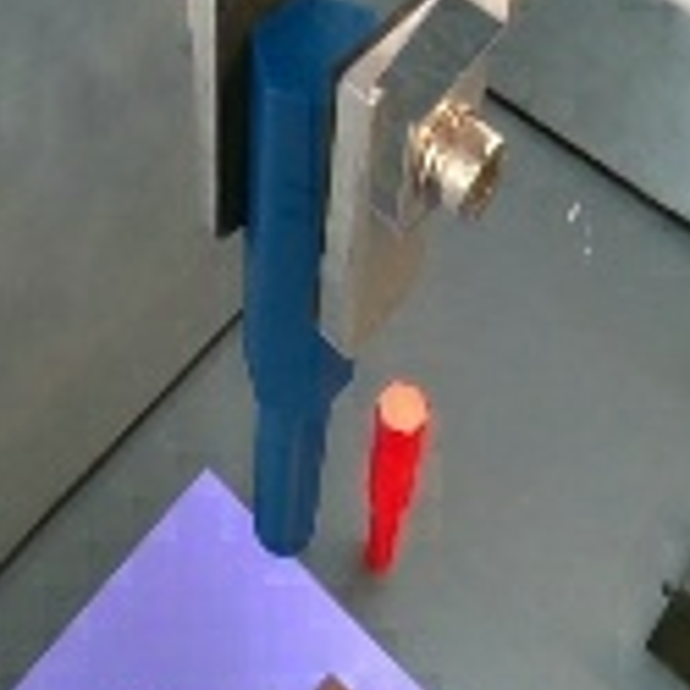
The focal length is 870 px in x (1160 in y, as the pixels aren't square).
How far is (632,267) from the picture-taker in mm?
599

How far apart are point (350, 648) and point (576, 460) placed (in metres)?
0.192

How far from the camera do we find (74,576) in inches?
17.74

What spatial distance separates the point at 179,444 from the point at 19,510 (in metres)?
0.096

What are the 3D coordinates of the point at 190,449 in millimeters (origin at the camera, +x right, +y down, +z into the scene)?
(-90, 46, 498)

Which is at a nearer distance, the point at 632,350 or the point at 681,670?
the point at 681,670

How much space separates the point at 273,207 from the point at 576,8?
564mm

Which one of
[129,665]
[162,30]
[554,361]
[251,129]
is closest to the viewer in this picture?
[251,129]

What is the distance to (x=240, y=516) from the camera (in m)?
0.415

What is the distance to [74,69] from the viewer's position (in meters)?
0.478

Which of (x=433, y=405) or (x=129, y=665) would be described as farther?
(x=433, y=405)

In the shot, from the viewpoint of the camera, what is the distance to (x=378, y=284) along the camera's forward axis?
0.143 m

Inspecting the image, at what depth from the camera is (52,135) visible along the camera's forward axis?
0.468 metres

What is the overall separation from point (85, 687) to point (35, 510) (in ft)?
0.380

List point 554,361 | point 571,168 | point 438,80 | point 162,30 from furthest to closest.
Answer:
point 571,168 → point 554,361 → point 162,30 → point 438,80

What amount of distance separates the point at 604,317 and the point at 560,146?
127 millimetres

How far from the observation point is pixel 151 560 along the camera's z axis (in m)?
0.399

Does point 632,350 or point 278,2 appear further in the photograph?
point 632,350

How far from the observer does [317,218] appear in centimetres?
14.0

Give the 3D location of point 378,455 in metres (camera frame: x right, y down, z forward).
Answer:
(0.015, 0.039, 0.408)

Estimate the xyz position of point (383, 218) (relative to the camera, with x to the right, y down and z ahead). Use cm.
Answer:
(0.5, -1.3, 12.5)

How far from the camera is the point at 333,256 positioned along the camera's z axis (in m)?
0.133

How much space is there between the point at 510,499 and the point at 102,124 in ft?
0.924
